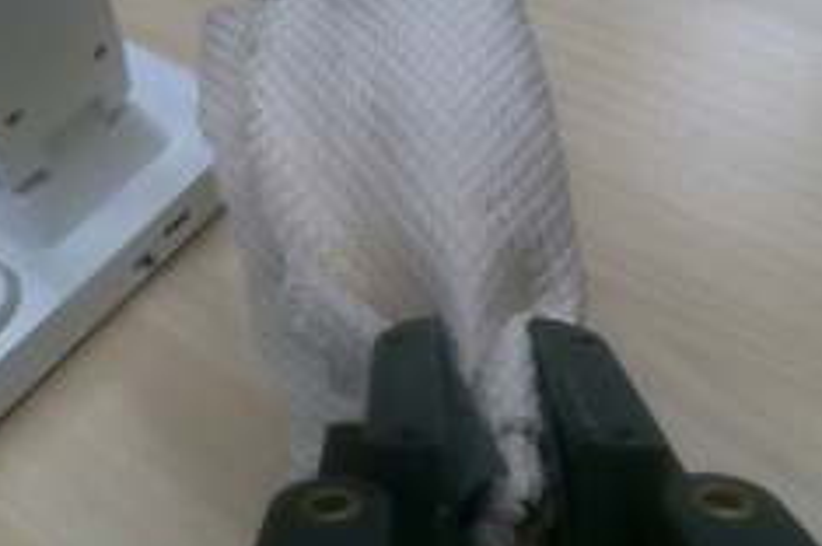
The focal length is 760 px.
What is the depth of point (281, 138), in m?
0.108
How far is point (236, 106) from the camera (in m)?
0.119
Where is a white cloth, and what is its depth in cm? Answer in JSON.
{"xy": [376, 113], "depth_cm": 10.6}
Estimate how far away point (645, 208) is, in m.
0.205
